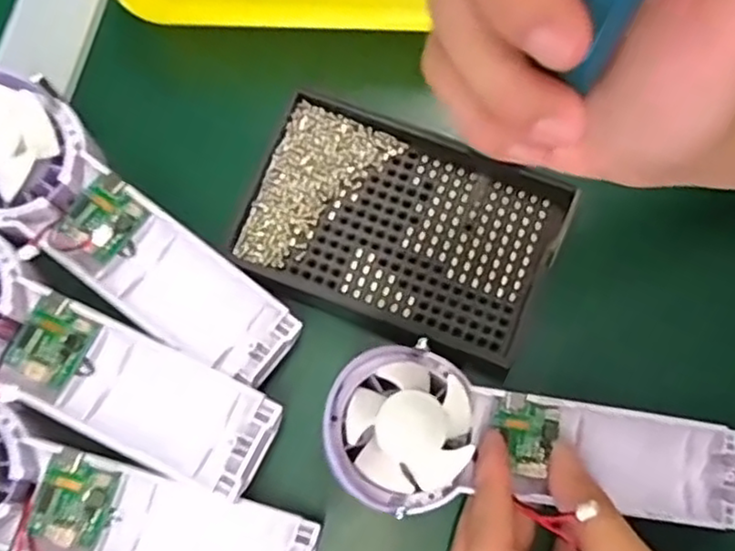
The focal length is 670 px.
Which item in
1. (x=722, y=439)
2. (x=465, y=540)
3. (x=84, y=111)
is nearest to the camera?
(x=465, y=540)

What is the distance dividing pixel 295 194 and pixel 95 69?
12.1cm

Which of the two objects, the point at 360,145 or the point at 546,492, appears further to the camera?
the point at 360,145

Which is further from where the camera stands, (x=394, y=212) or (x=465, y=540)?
(x=394, y=212)

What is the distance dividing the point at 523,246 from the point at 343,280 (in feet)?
0.27

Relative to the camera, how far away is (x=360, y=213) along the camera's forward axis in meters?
0.31

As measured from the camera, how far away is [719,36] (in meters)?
0.16

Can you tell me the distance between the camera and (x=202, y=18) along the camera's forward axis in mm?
317

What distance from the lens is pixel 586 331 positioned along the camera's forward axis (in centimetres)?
35.8

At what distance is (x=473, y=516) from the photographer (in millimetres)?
244

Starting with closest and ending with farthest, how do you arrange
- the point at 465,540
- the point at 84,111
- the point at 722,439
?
the point at 465,540
the point at 722,439
the point at 84,111

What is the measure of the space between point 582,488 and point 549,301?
0.13 m

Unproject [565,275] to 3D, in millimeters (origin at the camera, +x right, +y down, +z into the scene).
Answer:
(107, 0, 360)

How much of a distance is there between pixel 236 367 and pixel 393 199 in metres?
0.10

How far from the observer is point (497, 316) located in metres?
0.29

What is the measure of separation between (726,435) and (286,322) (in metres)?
0.19

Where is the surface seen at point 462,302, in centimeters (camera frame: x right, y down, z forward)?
(4.2, 1.2, 29.5)

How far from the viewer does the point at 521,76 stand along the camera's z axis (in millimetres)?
171

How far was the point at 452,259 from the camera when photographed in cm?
29.9

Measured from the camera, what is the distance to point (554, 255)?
29.1 cm

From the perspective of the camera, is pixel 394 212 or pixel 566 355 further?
pixel 566 355

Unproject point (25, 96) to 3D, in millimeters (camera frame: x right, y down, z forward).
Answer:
(-140, -73, 286)
